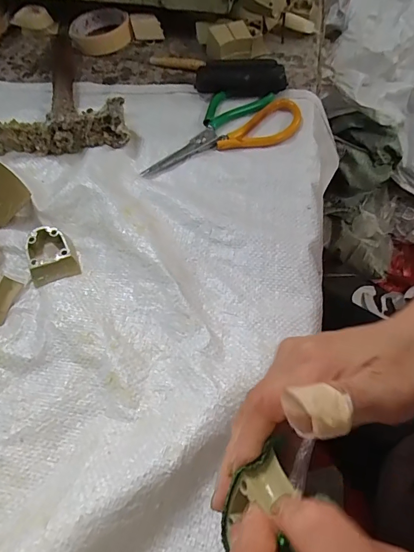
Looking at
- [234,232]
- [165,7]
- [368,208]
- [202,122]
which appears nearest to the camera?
[234,232]

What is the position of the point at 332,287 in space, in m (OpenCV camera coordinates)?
(0.374, 0.034, 1.174)

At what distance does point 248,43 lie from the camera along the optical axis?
19.62 inches

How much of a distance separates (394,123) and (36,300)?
2.809ft

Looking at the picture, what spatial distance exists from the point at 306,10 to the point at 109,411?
608mm

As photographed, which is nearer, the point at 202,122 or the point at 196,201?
the point at 196,201

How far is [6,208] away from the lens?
0.370 meters

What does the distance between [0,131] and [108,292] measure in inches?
9.39

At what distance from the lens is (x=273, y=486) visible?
18.1cm

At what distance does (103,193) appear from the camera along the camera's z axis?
0.373m

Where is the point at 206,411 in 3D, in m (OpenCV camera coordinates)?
(0.000, 0.087, 0.255)

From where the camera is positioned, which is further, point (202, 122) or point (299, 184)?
point (202, 122)

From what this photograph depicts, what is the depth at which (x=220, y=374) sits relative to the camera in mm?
273

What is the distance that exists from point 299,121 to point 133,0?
11.59 inches

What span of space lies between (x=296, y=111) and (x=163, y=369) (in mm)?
339

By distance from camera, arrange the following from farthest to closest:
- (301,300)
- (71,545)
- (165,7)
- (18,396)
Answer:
(165,7) > (301,300) > (18,396) > (71,545)

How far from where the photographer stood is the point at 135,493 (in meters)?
0.227

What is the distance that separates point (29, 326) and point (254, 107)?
1.126 ft

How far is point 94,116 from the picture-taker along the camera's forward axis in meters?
0.424

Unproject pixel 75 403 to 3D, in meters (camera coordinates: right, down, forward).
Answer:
(-0.095, 0.091, 0.284)

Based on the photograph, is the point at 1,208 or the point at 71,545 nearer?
the point at 71,545

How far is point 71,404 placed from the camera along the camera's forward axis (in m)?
0.283

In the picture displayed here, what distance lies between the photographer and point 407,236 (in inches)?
42.49
